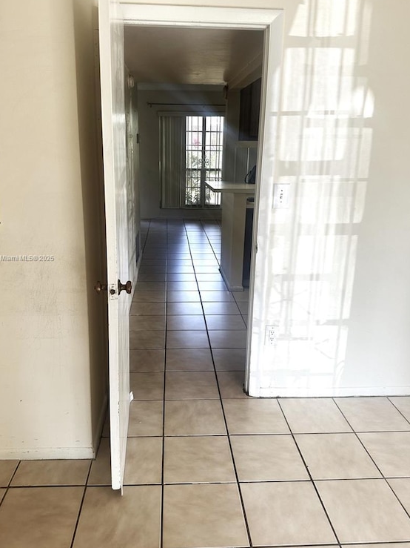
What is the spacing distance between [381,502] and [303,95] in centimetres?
187

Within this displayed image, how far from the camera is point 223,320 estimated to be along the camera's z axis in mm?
3519

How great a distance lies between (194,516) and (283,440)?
64 centimetres

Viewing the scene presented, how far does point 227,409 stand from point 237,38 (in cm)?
246

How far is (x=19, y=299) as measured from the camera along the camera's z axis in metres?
1.77

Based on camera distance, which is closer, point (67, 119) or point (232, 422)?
point (67, 119)

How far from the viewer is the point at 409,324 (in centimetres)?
246

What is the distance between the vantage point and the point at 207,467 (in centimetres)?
195

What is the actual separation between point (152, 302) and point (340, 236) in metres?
2.02

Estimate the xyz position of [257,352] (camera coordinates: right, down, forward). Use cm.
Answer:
(30, 45, 241)

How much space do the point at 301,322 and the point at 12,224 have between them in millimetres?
1584

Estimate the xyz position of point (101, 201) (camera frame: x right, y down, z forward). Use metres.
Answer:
(-0.53, -0.37, 2.09)

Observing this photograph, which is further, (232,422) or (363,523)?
(232,422)

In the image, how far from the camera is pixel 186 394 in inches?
98.0

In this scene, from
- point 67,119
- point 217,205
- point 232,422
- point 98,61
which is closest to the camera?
point 67,119

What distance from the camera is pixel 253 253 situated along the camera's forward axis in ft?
7.57

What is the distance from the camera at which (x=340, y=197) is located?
87.1 inches

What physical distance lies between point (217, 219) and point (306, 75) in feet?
19.8

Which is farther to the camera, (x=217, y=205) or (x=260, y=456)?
(x=217, y=205)

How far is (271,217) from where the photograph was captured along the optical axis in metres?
2.21

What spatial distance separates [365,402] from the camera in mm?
2495

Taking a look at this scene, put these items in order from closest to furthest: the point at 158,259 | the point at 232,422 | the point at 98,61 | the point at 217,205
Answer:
the point at 98,61, the point at 232,422, the point at 158,259, the point at 217,205

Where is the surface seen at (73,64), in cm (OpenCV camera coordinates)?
(-50, -80, 156)
